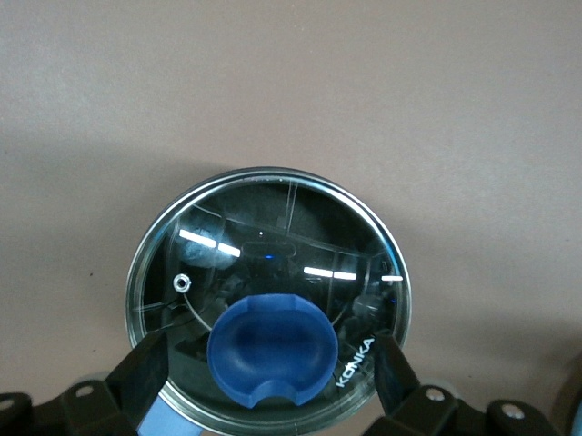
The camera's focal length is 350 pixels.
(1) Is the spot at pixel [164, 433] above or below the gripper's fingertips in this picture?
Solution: In the picture, the spot at pixel [164, 433] is below the gripper's fingertips.
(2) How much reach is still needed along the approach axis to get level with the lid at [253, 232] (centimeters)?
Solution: Around 7.4 cm forward.
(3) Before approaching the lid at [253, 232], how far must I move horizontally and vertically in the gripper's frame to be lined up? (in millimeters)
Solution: Shift 17 mm to the left and 49 mm up.
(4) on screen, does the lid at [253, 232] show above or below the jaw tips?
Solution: In the 2D image, the lid at [253, 232] is above the jaw tips.
